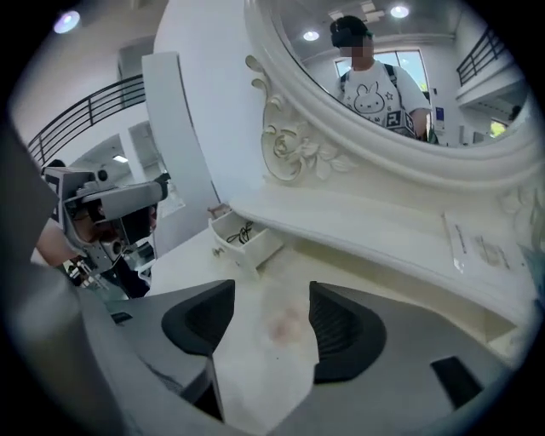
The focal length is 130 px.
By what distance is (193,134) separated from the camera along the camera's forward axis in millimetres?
706

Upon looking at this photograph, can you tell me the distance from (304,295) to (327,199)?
164mm

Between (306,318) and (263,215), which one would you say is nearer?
(306,318)

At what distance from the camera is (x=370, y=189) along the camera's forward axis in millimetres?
176

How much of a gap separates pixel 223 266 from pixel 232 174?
0.476 meters

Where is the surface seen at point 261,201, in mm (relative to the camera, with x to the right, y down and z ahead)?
(-24, -32, 268)

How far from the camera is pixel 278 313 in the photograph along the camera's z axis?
15.4cm

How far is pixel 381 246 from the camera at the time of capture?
10.6cm

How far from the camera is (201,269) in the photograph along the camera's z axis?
25.7 cm

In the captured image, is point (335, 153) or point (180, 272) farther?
point (180, 272)

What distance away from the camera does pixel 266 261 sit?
0.241 m

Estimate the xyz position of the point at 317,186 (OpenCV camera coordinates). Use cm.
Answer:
(9.1, -6.2, 24.9)

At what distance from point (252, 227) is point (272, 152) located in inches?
7.45

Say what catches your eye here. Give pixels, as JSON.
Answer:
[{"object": "open vanity drawer", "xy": [247, 249]}]

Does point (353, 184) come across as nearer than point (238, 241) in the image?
Yes

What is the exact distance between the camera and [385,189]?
0.513 ft

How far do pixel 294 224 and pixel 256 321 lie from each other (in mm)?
146

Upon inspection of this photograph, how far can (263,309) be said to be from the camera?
162 mm
